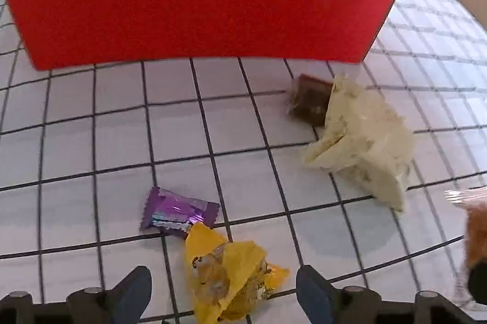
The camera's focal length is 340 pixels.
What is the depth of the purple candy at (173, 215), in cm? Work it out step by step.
Physical span ≈ 4.1 cm
Endpoints: (144, 207), (213, 226)
Apparent span = sqrt((213 - 144)^2 + (226 - 207)^2) = 72 px
Depth = focal length * physical span / apparent span = 340 * 4.1 / 72 = 19.4 cm
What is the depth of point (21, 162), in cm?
20.3
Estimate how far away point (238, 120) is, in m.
0.23
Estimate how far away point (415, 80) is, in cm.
27.8
